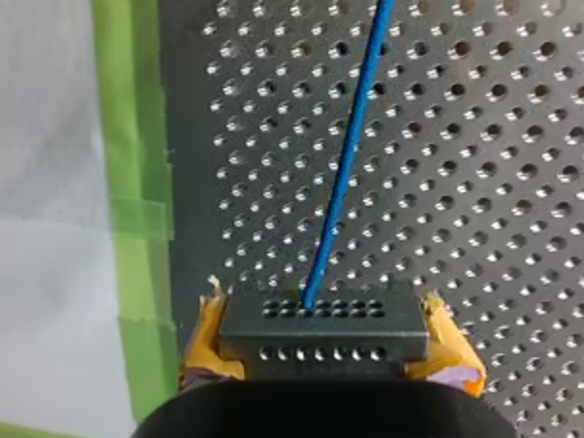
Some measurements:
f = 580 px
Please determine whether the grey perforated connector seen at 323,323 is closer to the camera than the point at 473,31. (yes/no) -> Yes
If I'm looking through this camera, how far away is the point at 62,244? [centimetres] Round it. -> Around 41 cm
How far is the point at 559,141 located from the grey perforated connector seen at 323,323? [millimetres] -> Around 225 mm
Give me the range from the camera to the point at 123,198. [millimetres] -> Around 374 mm
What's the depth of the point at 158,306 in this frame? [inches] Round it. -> Around 16 in
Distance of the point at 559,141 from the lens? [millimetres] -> Around 289 mm
